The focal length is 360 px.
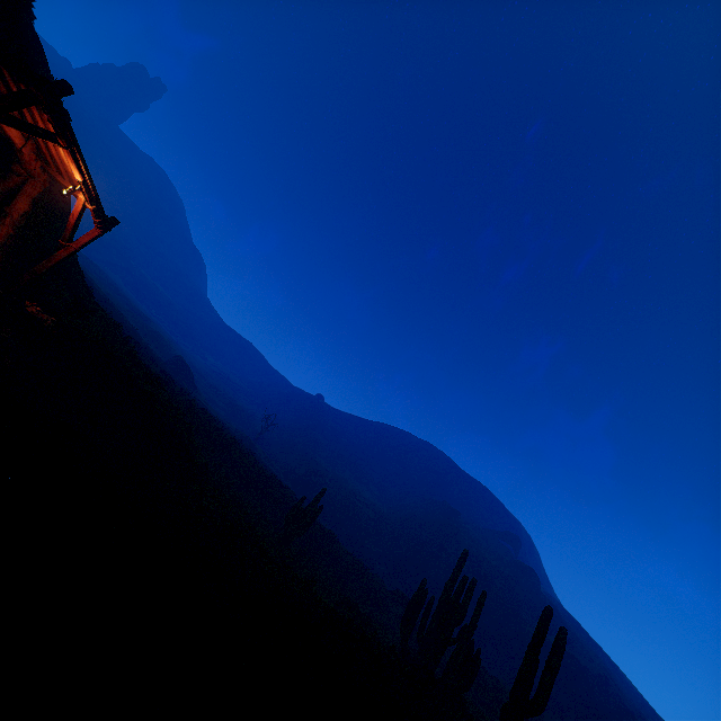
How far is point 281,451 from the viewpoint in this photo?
6444 cm

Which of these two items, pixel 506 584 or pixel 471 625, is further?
pixel 506 584

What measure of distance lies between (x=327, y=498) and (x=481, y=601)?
42638mm

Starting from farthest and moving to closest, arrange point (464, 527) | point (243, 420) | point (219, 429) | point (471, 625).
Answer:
point (243, 420) → point (464, 527) → point (219, 429) → point (471, 625)

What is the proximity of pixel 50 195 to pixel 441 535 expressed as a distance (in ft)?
193

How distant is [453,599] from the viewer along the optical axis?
1496cm

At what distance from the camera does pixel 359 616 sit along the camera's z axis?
17.0 meters

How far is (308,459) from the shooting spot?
210ft

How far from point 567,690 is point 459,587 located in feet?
106

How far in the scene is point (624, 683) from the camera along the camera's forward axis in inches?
2052

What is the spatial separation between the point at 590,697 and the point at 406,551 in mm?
22949

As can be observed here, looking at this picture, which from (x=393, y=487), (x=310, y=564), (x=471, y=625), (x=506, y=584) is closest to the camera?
(x=471, y=625)

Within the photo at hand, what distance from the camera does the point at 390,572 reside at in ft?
145

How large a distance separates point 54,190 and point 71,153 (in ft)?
20.5

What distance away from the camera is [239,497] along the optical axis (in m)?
24.6

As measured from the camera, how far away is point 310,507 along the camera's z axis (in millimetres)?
22219

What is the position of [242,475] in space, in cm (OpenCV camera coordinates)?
(-889, 872, 2722)

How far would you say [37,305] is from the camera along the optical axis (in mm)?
11016

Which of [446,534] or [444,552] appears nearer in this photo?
[444,552]

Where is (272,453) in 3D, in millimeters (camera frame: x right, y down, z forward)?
(-15531, 16323, 63312)

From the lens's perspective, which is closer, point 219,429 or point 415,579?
point 219,429

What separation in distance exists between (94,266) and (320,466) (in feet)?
188

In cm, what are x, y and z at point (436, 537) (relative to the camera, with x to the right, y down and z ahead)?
(1158, 2702, 5491)
